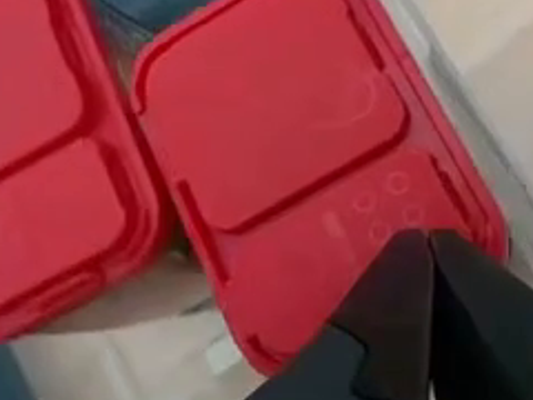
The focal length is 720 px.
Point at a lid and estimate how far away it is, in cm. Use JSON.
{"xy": [307, 147], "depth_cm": 11.3}
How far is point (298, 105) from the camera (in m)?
0.114
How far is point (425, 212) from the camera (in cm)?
10.9
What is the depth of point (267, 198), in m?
0.112
